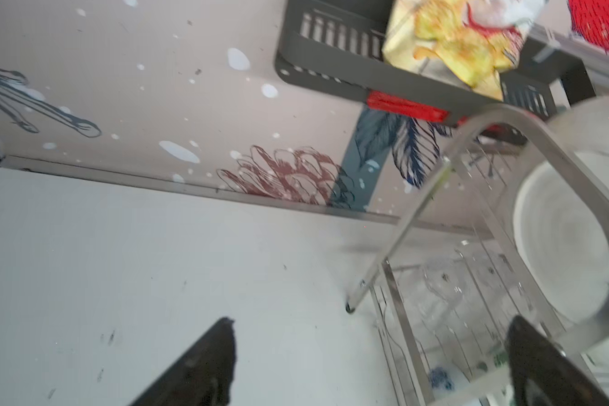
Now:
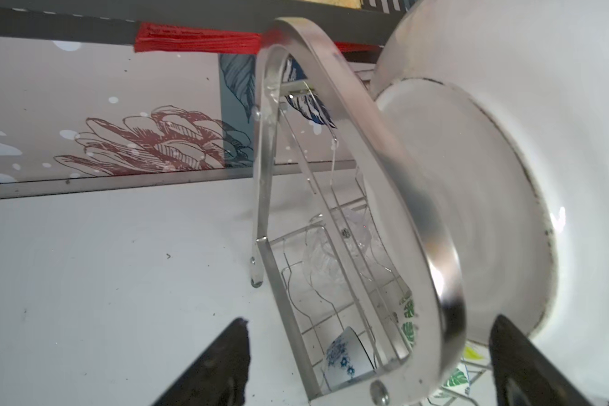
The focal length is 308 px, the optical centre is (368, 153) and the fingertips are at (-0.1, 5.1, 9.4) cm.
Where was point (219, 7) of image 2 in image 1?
[428, 90]
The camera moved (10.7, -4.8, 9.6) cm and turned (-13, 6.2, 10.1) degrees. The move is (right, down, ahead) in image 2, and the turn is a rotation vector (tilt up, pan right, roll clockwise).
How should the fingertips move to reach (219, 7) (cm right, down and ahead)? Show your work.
Same point in image 1: (428, 90)
Lens distortion: small
Corrected for the turn = (428, 90) rotated by (13, -6.2, -10.1) degrees = (378, 6)
Disparity in x = 378 - 219 = 159 px
Pixels from centre = 378 - 368 = 10 px
Depth = (focal length * move right - pixels from centre * move ahead) / disparity = (308 * 10.7 - 10 * 9.6) / 159 = (3295.6 - 96) / 159 = 3199.6 / 159 = 20.1 cm
Right of the camera ~ -9.7 cm
Down from the camera ~ -8.9 cm
Offset = (right, down, depth) - fingertips = (-9.7, -8.9, 20.1) - (-0.1, 5.1, 9.4) = (-9.6, -14.0, 10.7) cm
Between the fingers? no
